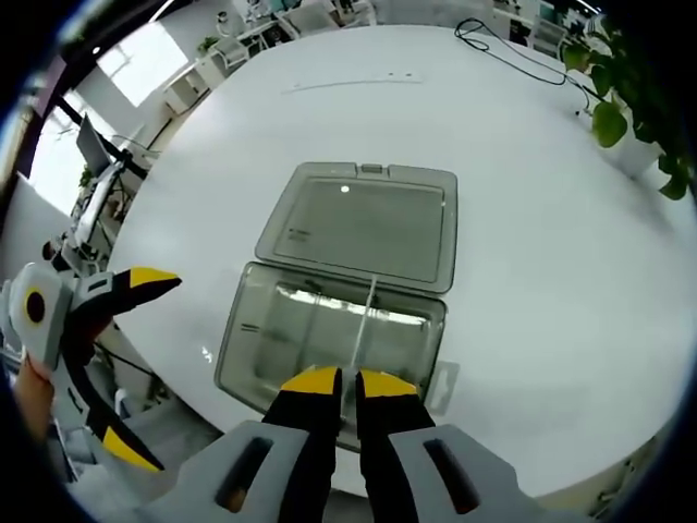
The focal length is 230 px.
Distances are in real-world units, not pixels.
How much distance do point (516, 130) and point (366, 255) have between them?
0.949 feet

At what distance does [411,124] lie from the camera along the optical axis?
0.253 m

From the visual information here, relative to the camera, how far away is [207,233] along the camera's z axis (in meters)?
0.273

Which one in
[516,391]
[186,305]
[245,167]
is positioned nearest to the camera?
[516,391]

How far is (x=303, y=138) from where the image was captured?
288 mm

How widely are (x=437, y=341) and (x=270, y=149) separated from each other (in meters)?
0.326

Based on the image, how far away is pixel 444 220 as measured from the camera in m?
0.173

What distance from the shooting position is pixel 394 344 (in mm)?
175

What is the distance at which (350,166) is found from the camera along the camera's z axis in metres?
0.209

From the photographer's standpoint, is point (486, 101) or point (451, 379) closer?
point (451, 379)

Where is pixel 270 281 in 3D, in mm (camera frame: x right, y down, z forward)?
(-72, 14, 203)

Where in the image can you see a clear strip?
(364, 319)

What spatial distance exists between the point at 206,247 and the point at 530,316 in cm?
37.2

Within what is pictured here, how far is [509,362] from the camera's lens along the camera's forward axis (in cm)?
14.7

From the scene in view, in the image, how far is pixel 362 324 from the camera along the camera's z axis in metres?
0.182

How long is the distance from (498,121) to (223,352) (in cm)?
42.3

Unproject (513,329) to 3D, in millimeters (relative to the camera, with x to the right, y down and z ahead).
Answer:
(139, 53, 154)

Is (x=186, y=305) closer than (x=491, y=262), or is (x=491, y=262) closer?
(x=491, y=262)
